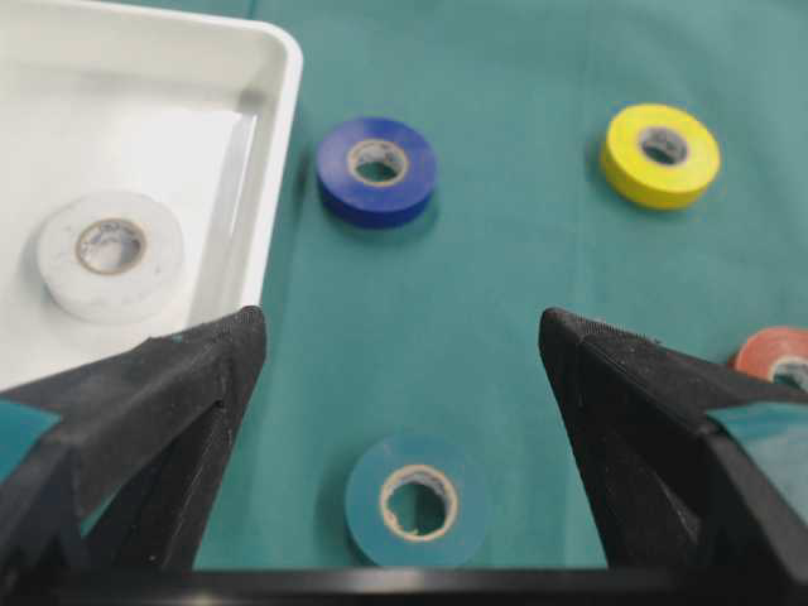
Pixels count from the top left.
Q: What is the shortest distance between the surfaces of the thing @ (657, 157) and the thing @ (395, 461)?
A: 22 centimetres.
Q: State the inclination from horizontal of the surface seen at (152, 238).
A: 2°.
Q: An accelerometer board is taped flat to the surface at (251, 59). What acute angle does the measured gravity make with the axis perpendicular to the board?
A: 74°.
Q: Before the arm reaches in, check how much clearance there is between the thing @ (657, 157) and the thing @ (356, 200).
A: 11 centimetres.
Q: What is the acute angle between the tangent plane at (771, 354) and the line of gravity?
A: 80°.
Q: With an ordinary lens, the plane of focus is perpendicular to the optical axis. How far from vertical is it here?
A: 60°.
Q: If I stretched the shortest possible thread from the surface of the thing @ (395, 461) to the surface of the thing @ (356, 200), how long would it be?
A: 13 centimetres.
